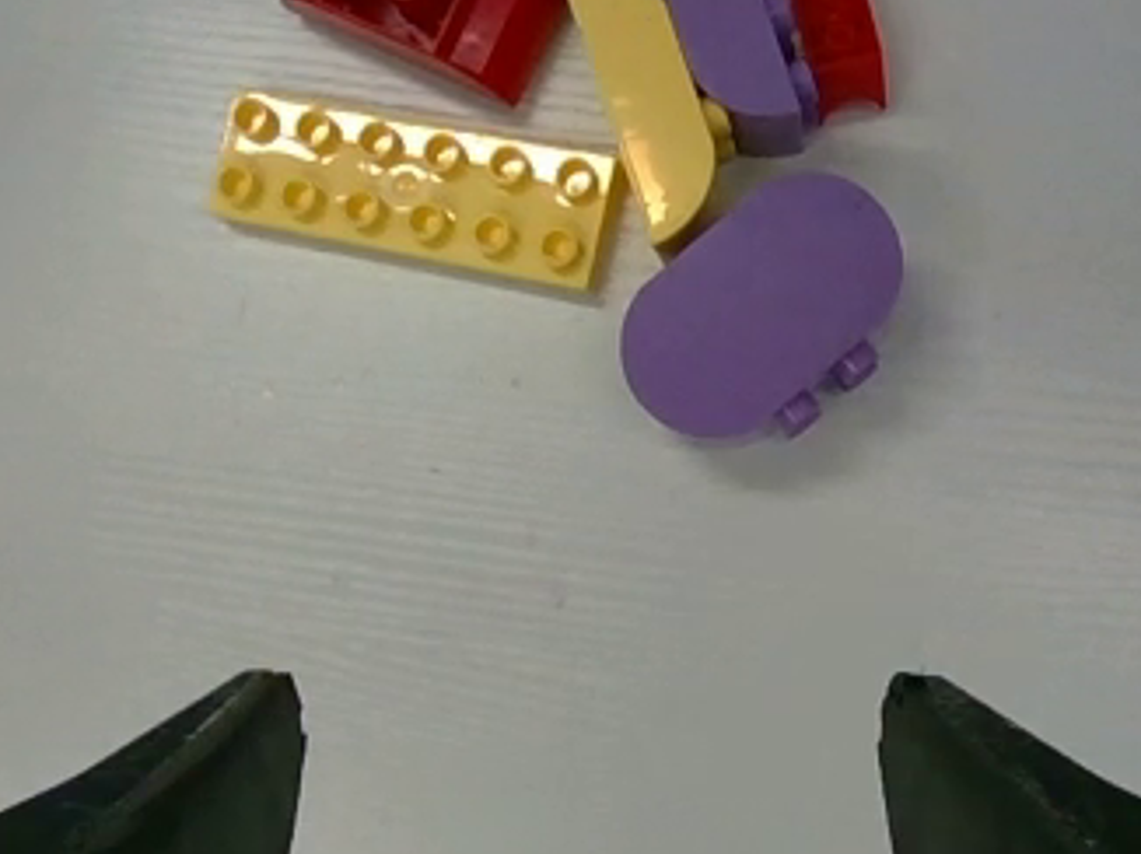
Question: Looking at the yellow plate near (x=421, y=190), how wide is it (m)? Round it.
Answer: 0.03 meters or so.

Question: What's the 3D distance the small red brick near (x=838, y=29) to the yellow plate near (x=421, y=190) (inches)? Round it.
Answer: They're about 4 inches apart.

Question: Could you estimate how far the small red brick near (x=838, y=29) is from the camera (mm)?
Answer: Around 297 millimeters.

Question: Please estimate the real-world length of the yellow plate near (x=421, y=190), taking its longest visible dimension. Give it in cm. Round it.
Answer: I'd say 10 centimeters.

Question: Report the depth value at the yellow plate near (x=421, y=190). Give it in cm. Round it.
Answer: Depth: 32 centimeters.

